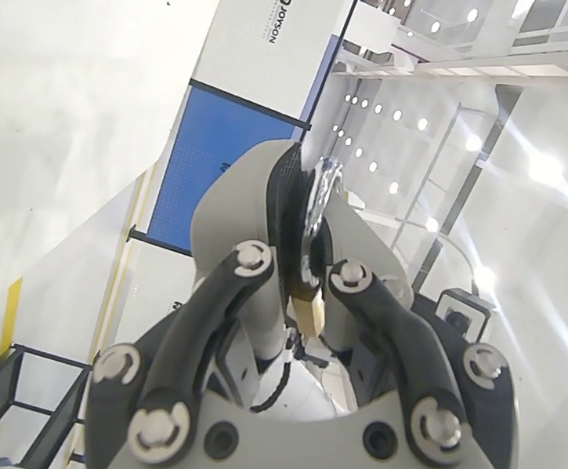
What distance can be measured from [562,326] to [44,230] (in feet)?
29.791

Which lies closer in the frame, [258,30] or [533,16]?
[258,30]

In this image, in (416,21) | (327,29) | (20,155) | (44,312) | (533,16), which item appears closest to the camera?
(20,155)

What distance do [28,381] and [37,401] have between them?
41.3cm

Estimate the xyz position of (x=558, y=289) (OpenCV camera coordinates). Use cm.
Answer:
(552.8, 113.4, 725.7)

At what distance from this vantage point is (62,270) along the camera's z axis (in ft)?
8.243

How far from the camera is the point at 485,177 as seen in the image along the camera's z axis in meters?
8.832

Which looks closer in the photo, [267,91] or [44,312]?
[44,312]

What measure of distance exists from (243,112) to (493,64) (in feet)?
23.499

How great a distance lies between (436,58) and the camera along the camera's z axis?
8.996m

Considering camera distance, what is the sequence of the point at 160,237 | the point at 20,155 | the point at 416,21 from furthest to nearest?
the point at 416,21, the point at 160,237, the point at 20,155

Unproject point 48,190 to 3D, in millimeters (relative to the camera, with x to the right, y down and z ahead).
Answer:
(-209, -39, 339)

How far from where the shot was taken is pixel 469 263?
9042mm

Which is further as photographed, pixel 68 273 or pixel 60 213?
pixel 68 273

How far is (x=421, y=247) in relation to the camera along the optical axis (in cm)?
991.6

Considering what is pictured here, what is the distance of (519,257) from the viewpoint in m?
7.998

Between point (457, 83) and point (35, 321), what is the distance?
33.191ft

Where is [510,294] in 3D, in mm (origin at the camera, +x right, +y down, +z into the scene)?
(5013, 1352, 8143)

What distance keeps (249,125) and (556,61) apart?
6.864 meters

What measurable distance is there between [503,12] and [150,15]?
10.029 m

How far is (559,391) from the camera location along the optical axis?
7.120 meters

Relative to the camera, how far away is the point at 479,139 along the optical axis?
870.9cm

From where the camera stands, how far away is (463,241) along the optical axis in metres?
9.303
